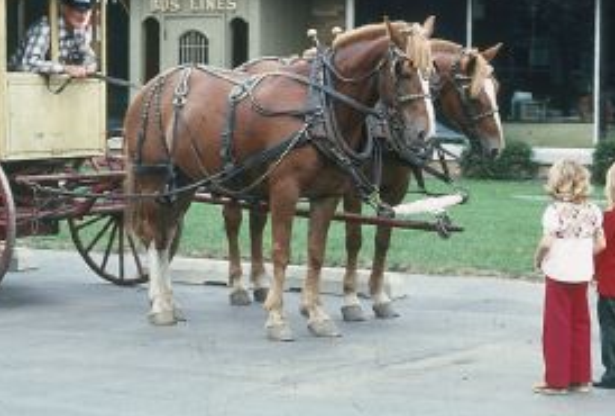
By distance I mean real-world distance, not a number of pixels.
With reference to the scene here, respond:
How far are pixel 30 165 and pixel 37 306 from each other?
4.43ft

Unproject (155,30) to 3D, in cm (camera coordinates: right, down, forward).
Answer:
(-246, -288, 2715)

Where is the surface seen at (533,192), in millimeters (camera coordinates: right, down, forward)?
(3191, -221, 23483)

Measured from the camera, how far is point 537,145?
2563cm

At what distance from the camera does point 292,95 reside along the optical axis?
12.3 m

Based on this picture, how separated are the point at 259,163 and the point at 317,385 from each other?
2.60 meters

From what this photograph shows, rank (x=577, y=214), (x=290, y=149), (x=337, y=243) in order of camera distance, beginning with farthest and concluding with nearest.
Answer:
(x=337, y=243) → (x=290, y=149) → (x=577, y=214)

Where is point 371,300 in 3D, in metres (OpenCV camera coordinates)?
(0.51, 0.73, 13.24)

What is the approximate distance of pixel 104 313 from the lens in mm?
13303

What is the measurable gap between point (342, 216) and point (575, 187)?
101 inches

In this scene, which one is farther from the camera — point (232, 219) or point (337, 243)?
point (337, 243)

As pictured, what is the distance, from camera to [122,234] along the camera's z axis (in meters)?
14.9

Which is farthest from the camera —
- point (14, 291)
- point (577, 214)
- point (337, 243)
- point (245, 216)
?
point (245, 216)

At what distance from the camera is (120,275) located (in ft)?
49.9

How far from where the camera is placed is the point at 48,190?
13306mm

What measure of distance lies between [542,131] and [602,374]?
50.6 ft

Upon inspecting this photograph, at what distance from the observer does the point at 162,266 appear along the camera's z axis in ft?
41.9

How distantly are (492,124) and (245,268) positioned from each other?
13.9 feet

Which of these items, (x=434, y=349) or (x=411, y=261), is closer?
(x=434, y=349)

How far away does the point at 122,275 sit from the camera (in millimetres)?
14940

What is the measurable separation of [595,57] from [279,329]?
1431cm

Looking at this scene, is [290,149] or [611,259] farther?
[290,149]

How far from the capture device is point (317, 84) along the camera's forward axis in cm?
1210
